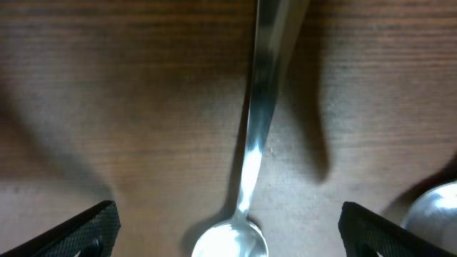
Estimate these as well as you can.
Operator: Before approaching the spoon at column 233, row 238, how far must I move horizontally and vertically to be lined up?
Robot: 0.1 in right; 0.9 in down
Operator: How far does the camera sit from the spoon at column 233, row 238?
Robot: 4.3 in
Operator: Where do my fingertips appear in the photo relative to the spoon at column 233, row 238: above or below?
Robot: above
